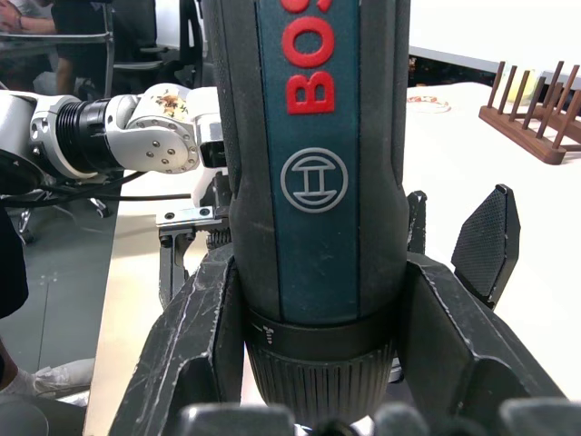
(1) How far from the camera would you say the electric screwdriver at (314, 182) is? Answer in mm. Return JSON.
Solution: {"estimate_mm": 63}
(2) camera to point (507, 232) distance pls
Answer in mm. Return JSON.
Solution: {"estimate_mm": 143}
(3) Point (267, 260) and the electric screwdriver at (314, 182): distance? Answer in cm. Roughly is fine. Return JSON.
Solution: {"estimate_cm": 2}
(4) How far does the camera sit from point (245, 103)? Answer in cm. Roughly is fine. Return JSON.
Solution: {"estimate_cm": 6}
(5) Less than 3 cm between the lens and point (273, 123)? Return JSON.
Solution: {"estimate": false}
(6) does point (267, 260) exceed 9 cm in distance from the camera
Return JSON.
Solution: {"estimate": false}
